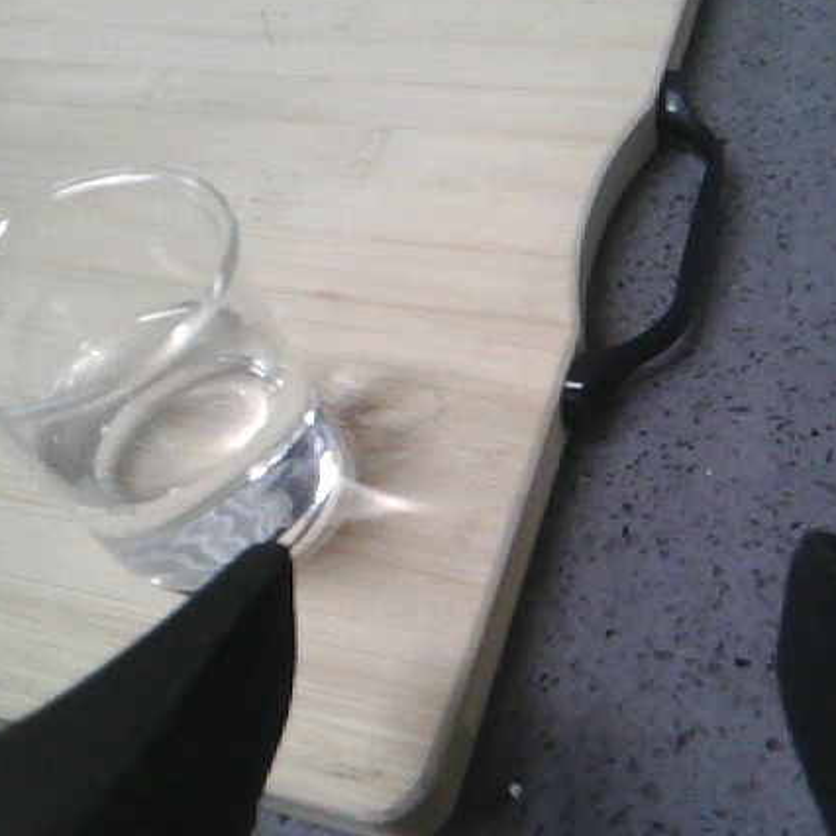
The black strap handle near (x=597, y=369): how far in front of the fingers, along the direction the hand points in cm? Reply in plain English. The black strap handle near (x=597, y=369) is 8.5 centimeters ahead.
How far apart sideways are the gripper tips and the black strap handle near (x=597, y=369), and in what direction in cm? Reply in plain English. Around 1.0 centimeters right.
